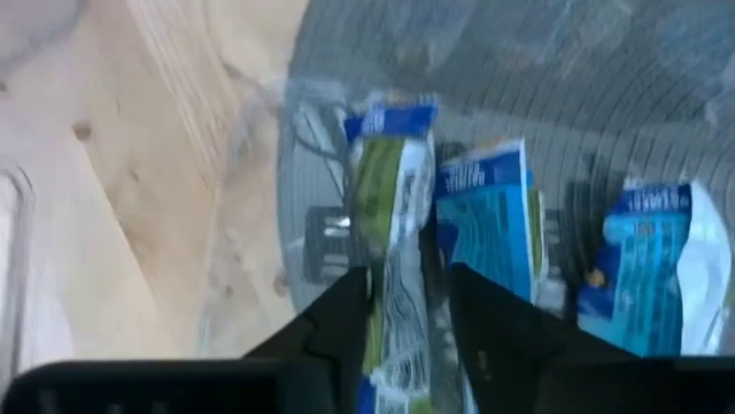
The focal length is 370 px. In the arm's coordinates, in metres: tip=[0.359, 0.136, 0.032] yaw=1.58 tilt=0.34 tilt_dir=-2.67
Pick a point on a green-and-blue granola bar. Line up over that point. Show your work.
Green-and-blue granola bar: pixel (391, 197)
Spot straight below the gripper: (405, 276)
Gap right in the picture ≈ -0.004 m
Gap up in the picture ≈ 0.024 m
Picture right, in the arm's axes = (cos(yaw), sin(yaw)) = (cos(1.58), sin(1.58)) = (-0.009, 1.000)
Picture up, in the arm's axes = (-sin(yaw), cos(yaw)) = (-1.000, -0.009)
Move = gap right × picture right + gap up × picture up = -0.004 × (-0.009, 1.000) + 0.024 × (-1.000, -0.009) = (-0.024, -0.004) m
Goal = tip + move = (0.359, 0.136) + (-0.024, -0.004) = (0.335, 0.132) m
Length of the move = √((-0.024)² + (-0.004)²) = 0.024 m
Lined up before moving (within 0.02 m)? 0.024 ≥ 0.02, so no
